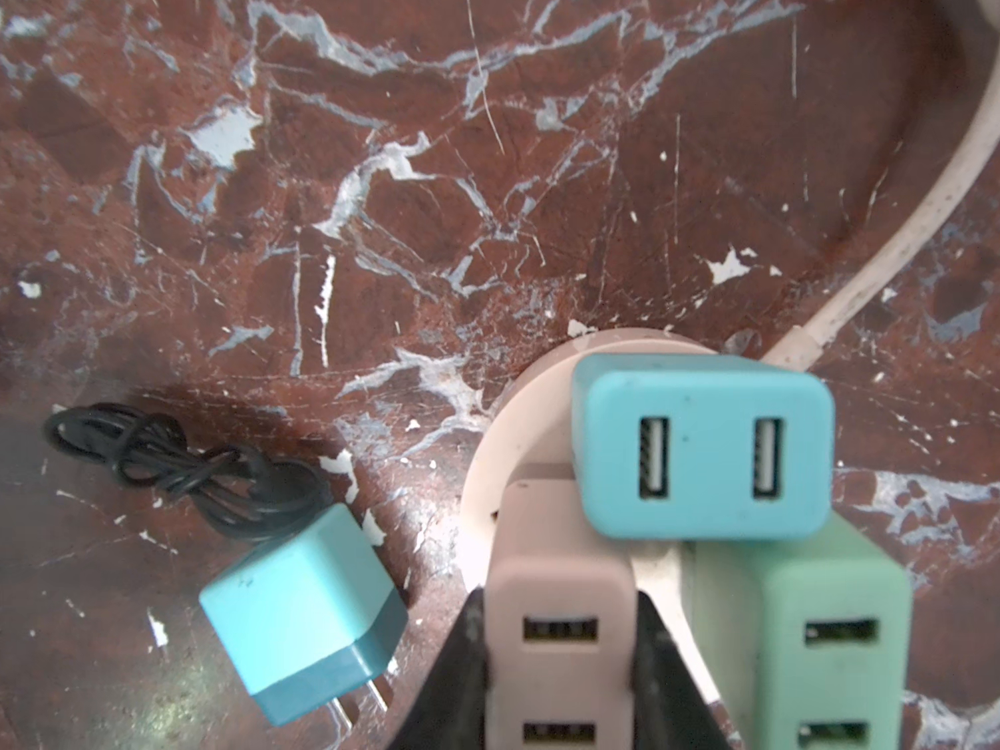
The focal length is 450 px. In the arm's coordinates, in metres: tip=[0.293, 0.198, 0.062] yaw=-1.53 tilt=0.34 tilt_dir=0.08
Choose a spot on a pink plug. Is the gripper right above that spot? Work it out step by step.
Pink plug: at (560, 615)
Going straight down, the gripper lands at: (557, 610)
Offset right in the image ≈ 0.000 m
Offset up in the image ≈ 0.009 m
Image right, in the arm's axes = (cos(yaw), sin(yaw)) = (cos(-1.53), sin(-1.53)) = (0.041, -0.999)
Image up, in the arm's axes = (-sin(yaw), cos(yaw)) = (0.999, 0.041)
Move = offset right × image right + offset up × image up = 0.000 × (0.041, -0.999) + 0.009 × (0.999, 0.041) = (0.009, 0.000) m
New position = tip + move = (0.293, 0.198) + (0.009, 0.000) = (0.302, 0.198) m
Distance to move = √(0.009² + 0.000²) = 0.009 m
Lined up (within 0.02 m)? 0.009 < 0.02, so yes
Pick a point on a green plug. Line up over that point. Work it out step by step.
Green plug: at (830, 629)
Going straight down, the gripper lands at: (557, 610)
Offset right in the image ≈ 0.049 m
Offset up in the image ≈ 0.007 m (as if seen from straight overhead; perspective puts the point's pixel below the landing spot)
Image right, in the arm's axes = (cos(yaw), sin(yaw)) = (cos(-1.53), sin(-1.53)) = (0.041, -0.999)
Image up, in the arm's axes = (-sin(yaw), cos(yaw)) = (0.999, 0.041)
Move = offset right × image right + offset up × image up = 0.049 × (0.041, -0.999) + 0.007 × (0.999, 0.041) = (0.009, -0.049) m
New position = tip + move = (0.293, 0.198) + (0.009, -0.049) = (0.302, 0.149) m
Distance to move = √(0.009² + (-0.049)²) = 0.050 m
Lined up to begin with (within 0.02 m)? 0.050 ≥ 0.02, so no
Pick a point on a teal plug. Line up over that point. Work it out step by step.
Teal plug: at (701, 442)
Going straight down, the gripper lands at: (557, 610)
Offset right in the image ≈ 0.027 m
Offset up in the image ≈ 0.037 m
Image right, in the arm's axes = (cos(yaw), sin(yaw)) = (cos(-1.53), sin(-1.53)) = (0.041, -0.999)
Image up, in the arm's axes = (-sin(yaw), cos(yaw)) = (0.999, 0.041)
Move = offset right × image right + offset up × image up = 0.027 × (0.041, -0.999) + 0.037 × (0.999, 0.041) = (0.038, -0.025) m
New position = tip + move = (0.293, 0.198) + (0.038, -0.025) = (0.331, 0.173) m
Distance to move = √(0.038² + (-0.025)²) = 0.045 m
Lined up to begin with (within 0.02 m)? 0.045 ≥ 0.02, so no
